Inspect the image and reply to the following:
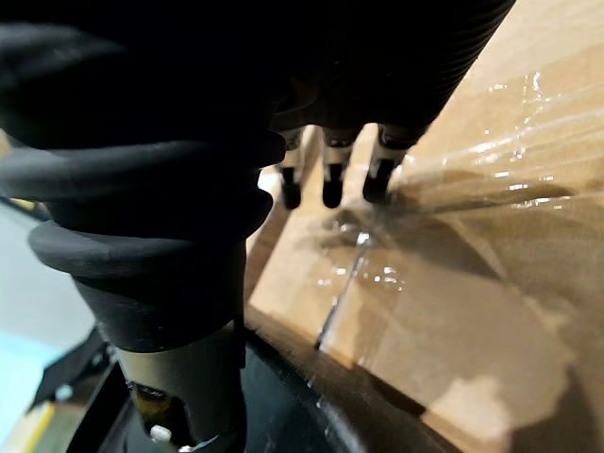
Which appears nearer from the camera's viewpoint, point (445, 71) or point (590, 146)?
point (445, 71)

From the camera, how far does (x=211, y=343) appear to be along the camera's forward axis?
78 millimetres

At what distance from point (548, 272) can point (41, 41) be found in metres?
0.165

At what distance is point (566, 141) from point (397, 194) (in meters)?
0.085

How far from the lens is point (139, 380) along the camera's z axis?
2.91 inches

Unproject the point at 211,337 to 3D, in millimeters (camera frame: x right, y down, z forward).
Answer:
(-22, 27, 77)

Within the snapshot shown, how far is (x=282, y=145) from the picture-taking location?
0.070 metres

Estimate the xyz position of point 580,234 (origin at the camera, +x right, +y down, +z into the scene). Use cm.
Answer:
(11.5, -0.1, 11.3)

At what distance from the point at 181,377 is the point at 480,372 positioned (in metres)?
0.120

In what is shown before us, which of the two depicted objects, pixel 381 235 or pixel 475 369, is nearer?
pixel 475 369

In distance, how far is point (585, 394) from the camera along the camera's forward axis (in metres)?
0.095

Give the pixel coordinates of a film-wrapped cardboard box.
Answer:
(453, 255)

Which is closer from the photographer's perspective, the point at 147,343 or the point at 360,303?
the point at 147,343

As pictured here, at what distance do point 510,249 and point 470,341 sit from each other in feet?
0.149

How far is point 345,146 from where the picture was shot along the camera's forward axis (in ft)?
0.470

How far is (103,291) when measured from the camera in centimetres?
6.1

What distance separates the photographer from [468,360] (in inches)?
4.94

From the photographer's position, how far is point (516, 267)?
0.412ft
